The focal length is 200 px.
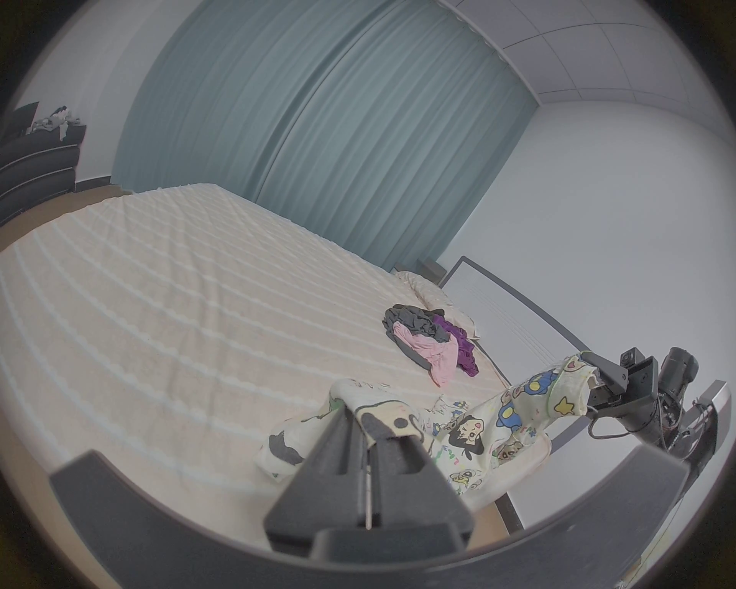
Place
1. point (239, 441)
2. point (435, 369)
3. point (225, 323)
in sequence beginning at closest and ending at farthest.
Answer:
1. point (239, 441)
2. point (225, 323)
3. point (435, 369)

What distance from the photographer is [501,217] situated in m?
1.426

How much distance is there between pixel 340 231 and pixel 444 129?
4.181ft

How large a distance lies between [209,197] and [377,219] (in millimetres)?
1232

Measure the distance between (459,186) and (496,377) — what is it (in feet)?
5.345

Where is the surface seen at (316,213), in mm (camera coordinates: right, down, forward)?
(-402, -648, 1504)

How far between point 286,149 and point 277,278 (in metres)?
1.229

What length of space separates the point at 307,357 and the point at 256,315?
0.153 meters

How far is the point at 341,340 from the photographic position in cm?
52.9

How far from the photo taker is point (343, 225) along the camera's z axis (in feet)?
5.241

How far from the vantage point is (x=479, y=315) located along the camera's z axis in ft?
4.216

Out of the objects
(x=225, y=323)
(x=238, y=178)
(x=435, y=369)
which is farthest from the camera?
(x=238, y=178)

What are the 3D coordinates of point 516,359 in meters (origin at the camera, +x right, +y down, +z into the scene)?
(0.860, 0.371, 0.943)

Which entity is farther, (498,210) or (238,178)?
(498,210)

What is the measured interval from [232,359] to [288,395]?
11.8cm

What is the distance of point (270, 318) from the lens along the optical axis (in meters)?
0.441

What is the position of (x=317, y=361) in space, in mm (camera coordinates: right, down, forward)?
(-109, 146, 417)

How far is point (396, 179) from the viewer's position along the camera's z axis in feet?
4.872

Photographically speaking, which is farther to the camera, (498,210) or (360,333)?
(498,210)

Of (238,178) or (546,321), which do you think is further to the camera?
(238,178)

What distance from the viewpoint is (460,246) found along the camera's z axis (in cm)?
175.3

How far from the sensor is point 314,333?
49.0 cm

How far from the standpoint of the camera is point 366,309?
78.2 centimetres
